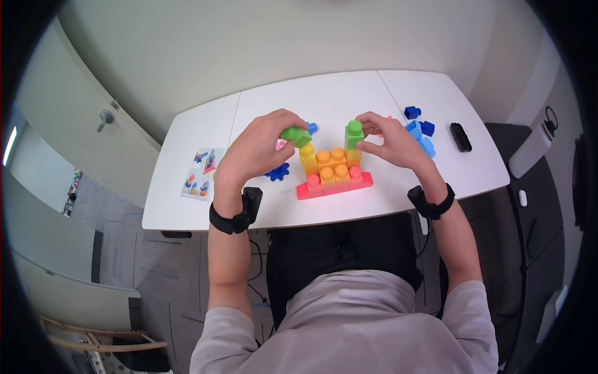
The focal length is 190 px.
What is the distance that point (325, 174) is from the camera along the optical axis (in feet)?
1.353

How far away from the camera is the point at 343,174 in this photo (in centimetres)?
40.4

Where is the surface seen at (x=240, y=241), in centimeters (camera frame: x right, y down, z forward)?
(-9.7, 10.1, 31.1)

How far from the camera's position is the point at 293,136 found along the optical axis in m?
0.321

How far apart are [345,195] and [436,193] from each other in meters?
0.235

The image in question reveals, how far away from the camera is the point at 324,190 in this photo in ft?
1.489

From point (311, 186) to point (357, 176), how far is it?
0.110 m

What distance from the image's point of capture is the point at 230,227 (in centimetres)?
28.8

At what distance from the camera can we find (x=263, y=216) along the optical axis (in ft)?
1.622

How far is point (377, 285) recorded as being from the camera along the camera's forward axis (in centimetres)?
35.0

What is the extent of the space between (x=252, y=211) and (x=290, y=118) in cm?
18.2

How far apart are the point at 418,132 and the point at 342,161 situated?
0.281 m

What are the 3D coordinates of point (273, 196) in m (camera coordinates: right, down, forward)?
(-0.059, 0.038, 0.510)

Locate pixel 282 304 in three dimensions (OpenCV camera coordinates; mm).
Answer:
(-39, 356, 480)

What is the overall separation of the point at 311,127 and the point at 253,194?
0.306 metres

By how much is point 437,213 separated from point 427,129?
1.137 ft

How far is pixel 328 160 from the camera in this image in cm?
41.2

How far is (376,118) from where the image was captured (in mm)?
311
